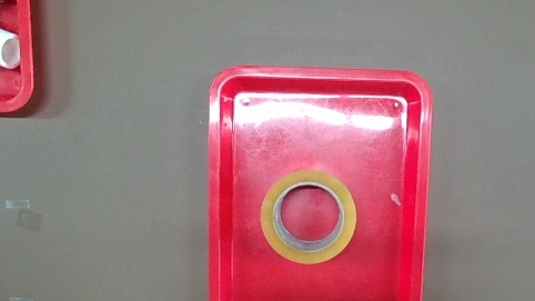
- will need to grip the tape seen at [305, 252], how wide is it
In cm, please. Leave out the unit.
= 11
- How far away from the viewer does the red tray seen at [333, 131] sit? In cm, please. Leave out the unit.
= 54
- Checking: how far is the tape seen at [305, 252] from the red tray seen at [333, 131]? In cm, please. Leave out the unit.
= 16
